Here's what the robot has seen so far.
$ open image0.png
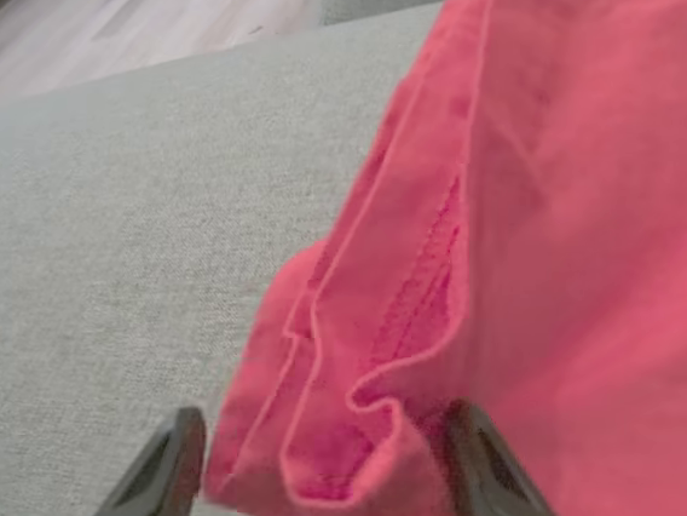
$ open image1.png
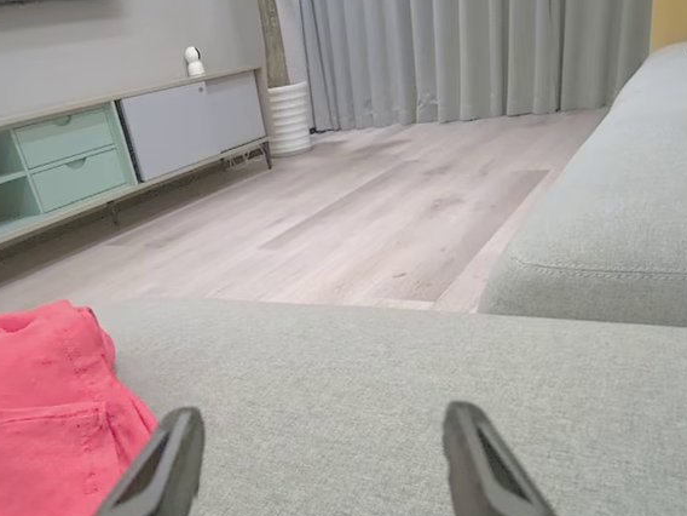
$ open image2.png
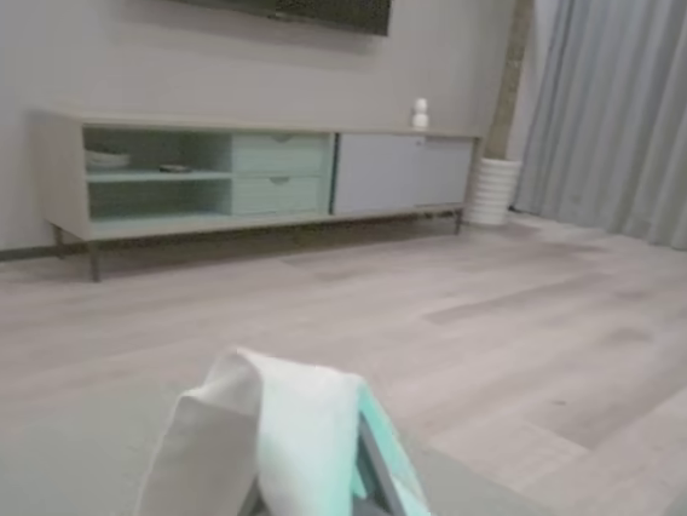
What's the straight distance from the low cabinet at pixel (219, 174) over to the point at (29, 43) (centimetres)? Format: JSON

{"result_cm": 71.0}

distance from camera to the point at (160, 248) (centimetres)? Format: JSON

{"result_cm": 239.7}

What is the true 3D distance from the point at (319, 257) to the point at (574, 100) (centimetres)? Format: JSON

{"result_cm": 219.9}

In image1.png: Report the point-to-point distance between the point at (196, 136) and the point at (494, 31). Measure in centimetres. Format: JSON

{"result_cm": 183.7}

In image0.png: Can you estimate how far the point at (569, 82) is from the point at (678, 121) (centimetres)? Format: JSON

{"result_cm": 2.1}

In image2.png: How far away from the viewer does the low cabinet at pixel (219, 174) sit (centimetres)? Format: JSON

{"result_cm": 216.5}

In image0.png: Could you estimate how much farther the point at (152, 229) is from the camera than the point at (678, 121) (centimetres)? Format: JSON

{"result_cm": 10.3}

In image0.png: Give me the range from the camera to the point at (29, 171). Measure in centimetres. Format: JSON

{"result_cm": 29.8}

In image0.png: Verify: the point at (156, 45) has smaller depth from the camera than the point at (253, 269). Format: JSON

{"result": false}

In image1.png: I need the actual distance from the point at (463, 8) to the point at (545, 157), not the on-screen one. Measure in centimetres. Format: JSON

{"result_cm": 146.9}

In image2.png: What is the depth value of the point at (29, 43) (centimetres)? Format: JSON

{"result_cm": 201.1}

